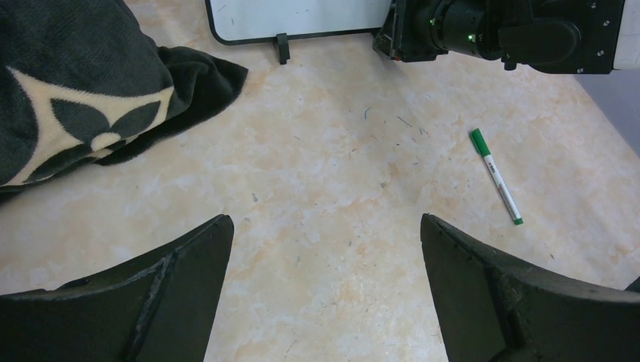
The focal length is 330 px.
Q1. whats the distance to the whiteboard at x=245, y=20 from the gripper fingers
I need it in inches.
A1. 13.0 in.

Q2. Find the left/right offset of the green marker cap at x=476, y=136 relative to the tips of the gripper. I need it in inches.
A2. It's 8.3 in to the right.

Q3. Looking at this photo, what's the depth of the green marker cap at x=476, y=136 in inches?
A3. Looks like 18.0 in.

